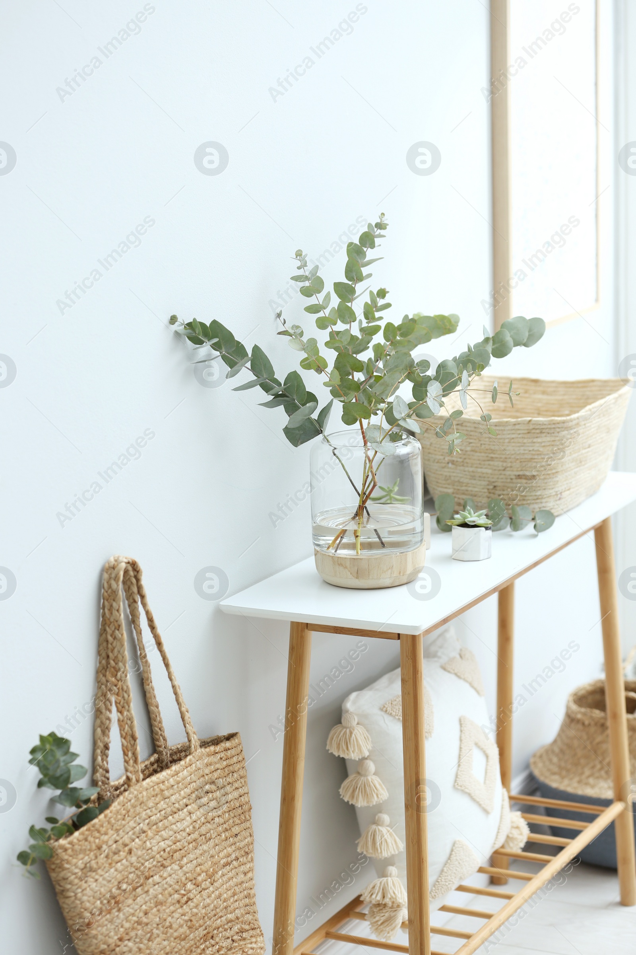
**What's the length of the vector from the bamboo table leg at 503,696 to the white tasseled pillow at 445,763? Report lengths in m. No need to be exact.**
0.5

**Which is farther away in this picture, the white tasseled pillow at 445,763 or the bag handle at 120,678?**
white tasseled pillow

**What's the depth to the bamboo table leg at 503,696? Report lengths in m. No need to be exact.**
3.0

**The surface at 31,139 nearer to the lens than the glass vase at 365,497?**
yep

